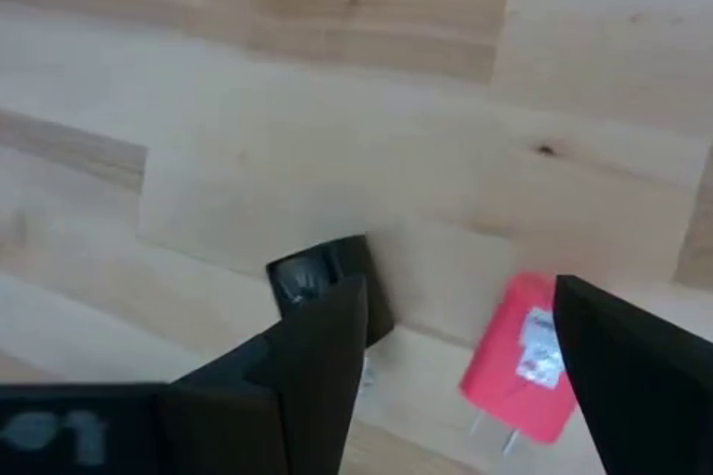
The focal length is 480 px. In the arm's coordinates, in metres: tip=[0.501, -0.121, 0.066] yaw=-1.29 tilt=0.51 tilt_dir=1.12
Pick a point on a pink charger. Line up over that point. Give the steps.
Pink charger: pixel (516, 384)
Going straight down, the gripper lands at: (519, 265)
Gap right in the image: about 0.006 m
Gap up in the image: about -0.031 m
Image right, in the arm's axes = (cos(yaw), sin(yaw)) = (cos(-1.29), sin(-1.29)) = (0.277, -0.961)
Image up, in the arm's axes = (-sin(yaw), cos(yaw)) = (0.961, 0.277)
Move = gap right * image right + gap up * image up = 0.006 * (0.277, -0.961) + (-0.031) * (0.961, 0.277) = (-0.028, -0.014) m
Goal = tip + move = (0.501, -0.121) + (-0.028, -0.014) = (0.473, -0.135) m
Distance to move = sqrt((-0.028)^2 + (-0.014)^2) = 0.031 m
Lined up already (within 0.02 m)? 0.031 >= 0.02, so no
